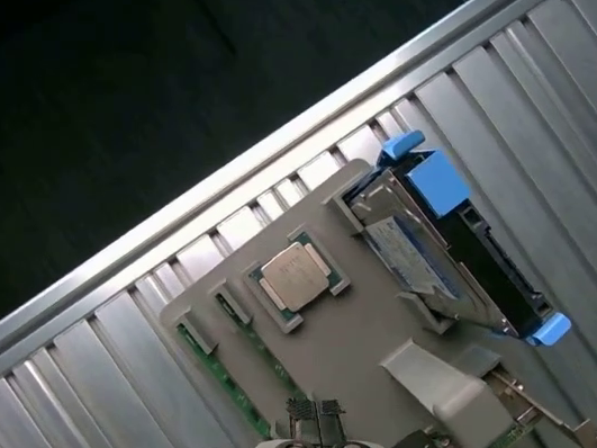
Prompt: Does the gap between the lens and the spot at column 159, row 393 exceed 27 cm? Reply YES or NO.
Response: YES

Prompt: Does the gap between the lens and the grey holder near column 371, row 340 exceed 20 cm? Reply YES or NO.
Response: YES

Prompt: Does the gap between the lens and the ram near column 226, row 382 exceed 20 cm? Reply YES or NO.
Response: YES

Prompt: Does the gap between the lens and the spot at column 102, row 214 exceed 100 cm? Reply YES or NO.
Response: YES

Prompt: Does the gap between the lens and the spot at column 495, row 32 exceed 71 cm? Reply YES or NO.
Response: NO

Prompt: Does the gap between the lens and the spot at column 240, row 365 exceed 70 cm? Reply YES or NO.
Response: NO

